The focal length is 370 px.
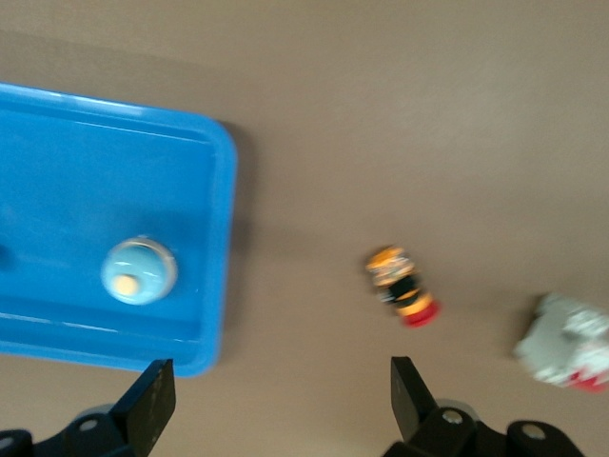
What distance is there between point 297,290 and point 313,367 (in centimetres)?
9.6

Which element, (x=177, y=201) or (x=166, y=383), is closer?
(x=166, y=383)

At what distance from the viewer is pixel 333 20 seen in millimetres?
311

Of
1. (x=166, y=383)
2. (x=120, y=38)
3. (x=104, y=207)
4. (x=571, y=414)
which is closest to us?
(x=166, y=383)

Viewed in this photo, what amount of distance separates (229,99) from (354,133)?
0.383 ft

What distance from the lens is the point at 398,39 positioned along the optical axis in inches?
12.38

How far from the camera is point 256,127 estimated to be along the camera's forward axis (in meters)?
0.337

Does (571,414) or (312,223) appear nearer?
(312,223)

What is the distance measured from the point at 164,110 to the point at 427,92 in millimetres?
228

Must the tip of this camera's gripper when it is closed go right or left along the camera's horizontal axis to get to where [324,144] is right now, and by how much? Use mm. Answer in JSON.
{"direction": "right", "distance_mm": 28}

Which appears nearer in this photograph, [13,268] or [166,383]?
[166,383]

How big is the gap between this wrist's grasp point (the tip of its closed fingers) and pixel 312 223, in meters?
0.210

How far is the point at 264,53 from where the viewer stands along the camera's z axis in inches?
12.56

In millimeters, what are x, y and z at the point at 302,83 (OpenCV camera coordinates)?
(-4, -130, 326)

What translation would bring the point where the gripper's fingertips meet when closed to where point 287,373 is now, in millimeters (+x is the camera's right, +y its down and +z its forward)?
(-10, 102, 250)

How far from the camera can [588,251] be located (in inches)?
14.50

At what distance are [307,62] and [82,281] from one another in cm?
31.5

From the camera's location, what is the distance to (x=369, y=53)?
318mm

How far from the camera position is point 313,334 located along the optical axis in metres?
0.399

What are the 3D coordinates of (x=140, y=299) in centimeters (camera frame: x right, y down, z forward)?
(-15.7, 6.6, 34.6)

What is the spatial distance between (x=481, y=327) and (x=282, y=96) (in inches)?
12.42

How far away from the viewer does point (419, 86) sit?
0.325 m

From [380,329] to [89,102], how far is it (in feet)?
1.138

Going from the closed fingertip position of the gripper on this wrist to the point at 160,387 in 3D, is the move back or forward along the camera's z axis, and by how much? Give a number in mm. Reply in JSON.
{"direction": "back", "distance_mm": 29}

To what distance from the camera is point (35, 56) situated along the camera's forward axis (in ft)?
1.052

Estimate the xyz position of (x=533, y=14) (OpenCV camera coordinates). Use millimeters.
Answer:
(191, -182, 308)

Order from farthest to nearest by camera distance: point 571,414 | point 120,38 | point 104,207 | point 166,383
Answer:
point 571,414
point 104,207
point 120,38
point 166,383
